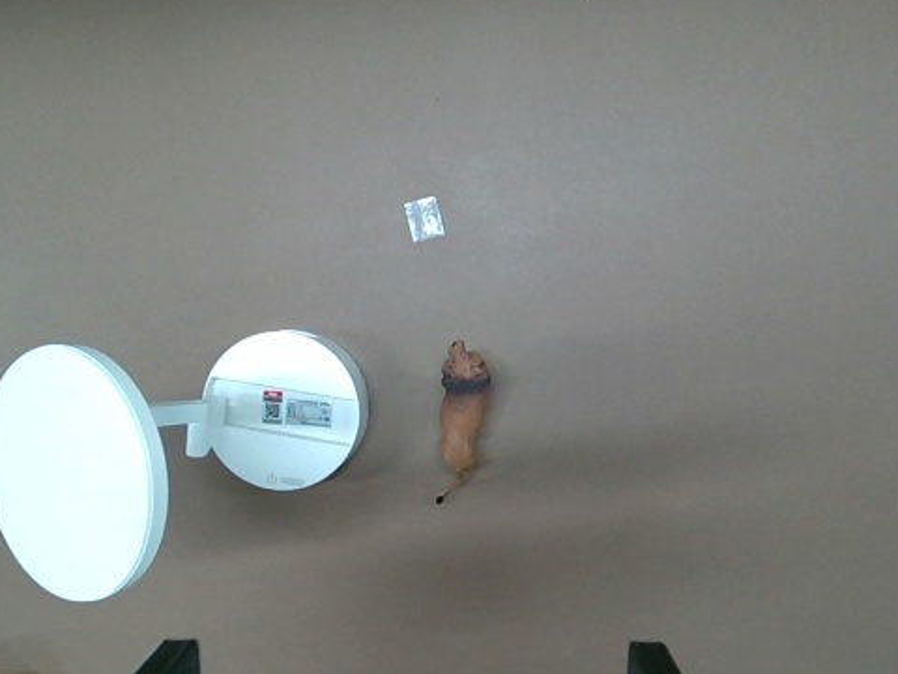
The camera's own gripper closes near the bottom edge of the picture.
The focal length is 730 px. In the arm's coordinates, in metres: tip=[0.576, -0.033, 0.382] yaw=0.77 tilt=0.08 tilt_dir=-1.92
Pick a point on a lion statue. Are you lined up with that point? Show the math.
Lion statue: at (461, 418)
Where the gripper would land: (482, 413)
Offset right in the image ≈ -0.015 m
Offset up in the image ≈ -0.002 m
Image right, in the arm's axes = (cos(yaw), sin(yaw)) = (cos(0.77), sin(0.77)) = (0.718, 0.696)
Image up, in the arm's axes = (-sin(yaw), cos(yaw)) = (-0.696, 0.718)
Move = offset right * image right + offset up * image up = -0.015 * (0.718, 0.696) + (-0.002) * (-0.696, 0.718) = (-0.009, -0.012) m
New position = tip + move = (0.576, -0.033) + (-0.009, -0.012) = (0.567, -0.045) m
Length of the move = sqrt((-0.009)^2 + (-0.012)^2) = 0.015 m
Lined up (within 0.02 m)? 0.015 < 0.02, so yes
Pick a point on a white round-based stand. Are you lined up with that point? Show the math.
White round-based stand: at (283, 410)
Where the gripper would land: (482, 413)
Offset right in the image ≈ -0.149 m
Offset up in the image ≈ 0.000 m
Image right, in the arm's axes = (cos(yaw), sin(yaw)) = (cos(0.77), sin(0.77)) = (0.718, 0.696)
Image up, in the arm's axes = (-sin(yaw), cos(yaw)) = (-0.696, 0.718)
Move = offset right * image right + offset up * image up = -0.149 * (0.718, 0.696) + 0.000 * (-0.696, 0.718) = (-0.107, -0.104) m
New position = tip + move = (0.576, -0.033) + (-0.107, -0.104) = (0.469, -0.137) m
Length of the move = sqrt((-0.107)^2 + (-0.104)^2) = 0.149 m
Lined up (within 0.02 m)? 0.149 >= 0.02, so no
